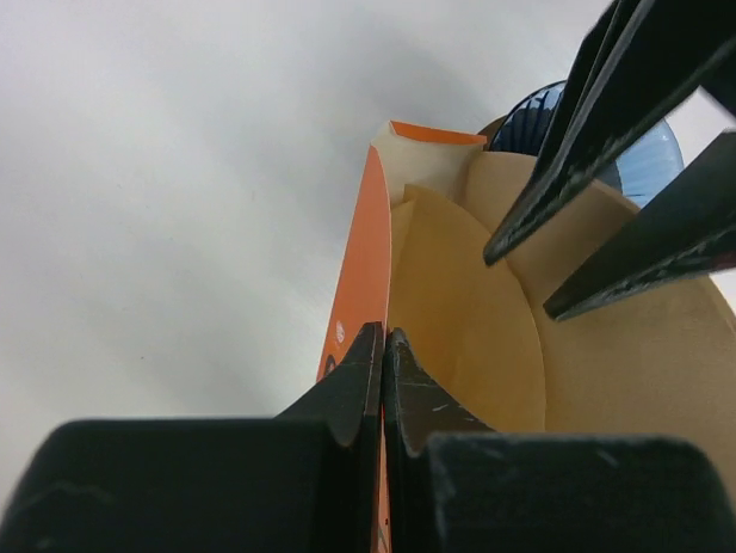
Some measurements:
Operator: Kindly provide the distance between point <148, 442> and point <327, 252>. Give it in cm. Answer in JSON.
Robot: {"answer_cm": 33}
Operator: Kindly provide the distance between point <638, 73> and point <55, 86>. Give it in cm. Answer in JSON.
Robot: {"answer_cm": 39}
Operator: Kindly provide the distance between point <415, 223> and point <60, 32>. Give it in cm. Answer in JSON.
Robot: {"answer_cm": 33}
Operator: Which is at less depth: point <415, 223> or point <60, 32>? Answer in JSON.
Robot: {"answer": "point <415, 223>"}
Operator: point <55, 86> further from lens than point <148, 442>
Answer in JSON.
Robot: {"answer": true}
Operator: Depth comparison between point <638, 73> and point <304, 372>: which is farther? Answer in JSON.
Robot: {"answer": "point <304, 372>"}
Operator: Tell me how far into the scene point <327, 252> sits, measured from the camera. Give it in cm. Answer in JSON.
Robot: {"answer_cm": 36}
